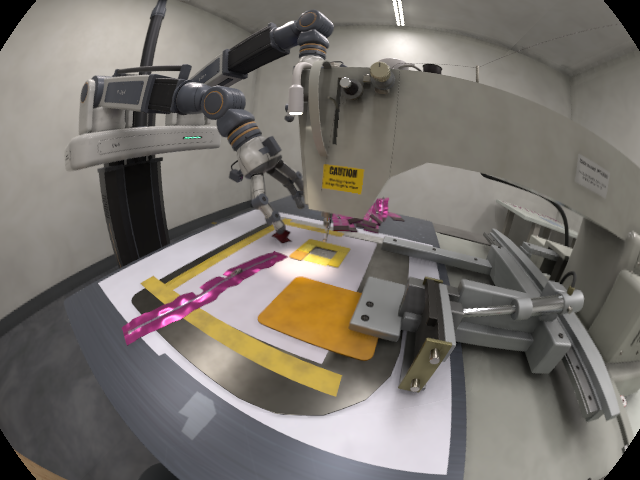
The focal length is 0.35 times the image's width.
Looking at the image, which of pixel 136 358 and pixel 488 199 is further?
pixel 488 199

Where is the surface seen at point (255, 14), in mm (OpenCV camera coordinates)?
(-764, -2672, 1603)

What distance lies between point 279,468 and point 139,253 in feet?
3.199

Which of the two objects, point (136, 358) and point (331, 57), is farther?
point (331, 57)

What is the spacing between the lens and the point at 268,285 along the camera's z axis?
251 mm

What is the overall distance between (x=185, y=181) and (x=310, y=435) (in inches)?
102.72

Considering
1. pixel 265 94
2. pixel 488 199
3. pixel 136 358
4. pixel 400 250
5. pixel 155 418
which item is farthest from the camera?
pixel 265 94

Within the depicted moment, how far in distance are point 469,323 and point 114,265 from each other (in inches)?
95.20

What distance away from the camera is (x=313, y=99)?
0.644ft

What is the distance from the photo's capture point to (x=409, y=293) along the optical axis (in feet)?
0.609

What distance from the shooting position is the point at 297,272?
0.282 m

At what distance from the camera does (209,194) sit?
2506 mm

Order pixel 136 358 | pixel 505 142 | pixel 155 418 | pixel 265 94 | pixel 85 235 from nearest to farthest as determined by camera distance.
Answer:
pixel 155 418, pixel 136 358, pixel 505 142, pixel 85 235, pixel 265 94

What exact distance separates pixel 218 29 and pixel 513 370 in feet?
10.995

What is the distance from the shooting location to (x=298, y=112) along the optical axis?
220 millimetres

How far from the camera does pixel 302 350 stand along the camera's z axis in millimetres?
170

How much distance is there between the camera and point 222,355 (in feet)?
0.502

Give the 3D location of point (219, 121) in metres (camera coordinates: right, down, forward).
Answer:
(-0.173, -0.204, 0.321)

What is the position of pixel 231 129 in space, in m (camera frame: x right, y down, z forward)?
(-0.150, -0.187, 0.327)

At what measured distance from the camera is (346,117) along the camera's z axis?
0.230m

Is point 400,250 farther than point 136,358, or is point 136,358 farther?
point 400,250

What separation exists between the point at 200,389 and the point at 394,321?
0.573ft

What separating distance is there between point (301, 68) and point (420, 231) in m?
0.411
